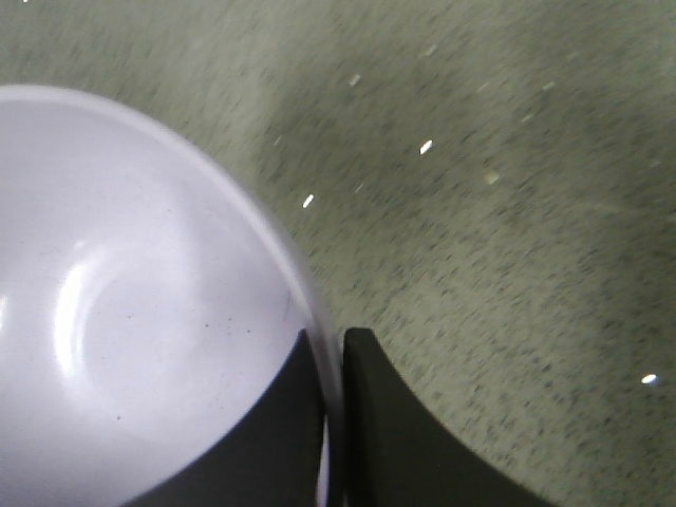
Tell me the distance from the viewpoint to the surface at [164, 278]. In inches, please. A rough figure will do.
6

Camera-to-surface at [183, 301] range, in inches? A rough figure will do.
6

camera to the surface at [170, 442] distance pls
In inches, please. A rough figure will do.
6

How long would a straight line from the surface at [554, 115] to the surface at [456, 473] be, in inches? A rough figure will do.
11

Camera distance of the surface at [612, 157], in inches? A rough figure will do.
12

